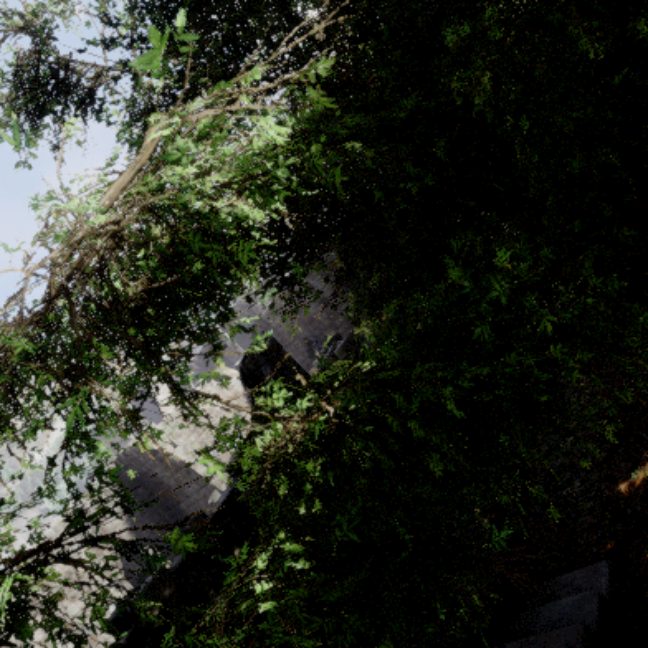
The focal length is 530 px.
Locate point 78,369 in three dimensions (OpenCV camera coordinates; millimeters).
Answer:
(-876, 144, 1985)

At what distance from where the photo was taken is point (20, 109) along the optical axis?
540 cm

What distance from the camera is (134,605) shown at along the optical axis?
7.33ft

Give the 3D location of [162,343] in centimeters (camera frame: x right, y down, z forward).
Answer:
(-67, 6, 227)

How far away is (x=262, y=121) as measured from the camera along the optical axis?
1.66 meters

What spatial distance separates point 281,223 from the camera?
18.9 feet

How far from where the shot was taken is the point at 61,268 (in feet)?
7.36

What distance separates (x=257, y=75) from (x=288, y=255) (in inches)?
182

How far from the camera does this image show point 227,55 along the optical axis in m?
5.01

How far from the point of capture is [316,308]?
2931cm

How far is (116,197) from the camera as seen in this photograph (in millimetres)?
2173

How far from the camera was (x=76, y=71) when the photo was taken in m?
5.23

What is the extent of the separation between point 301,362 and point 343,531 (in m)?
29.6

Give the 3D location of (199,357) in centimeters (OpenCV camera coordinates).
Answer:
(-999, 235, 4383)

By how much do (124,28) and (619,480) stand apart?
442 inches

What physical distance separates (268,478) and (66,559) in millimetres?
1058

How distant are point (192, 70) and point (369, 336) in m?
3.23
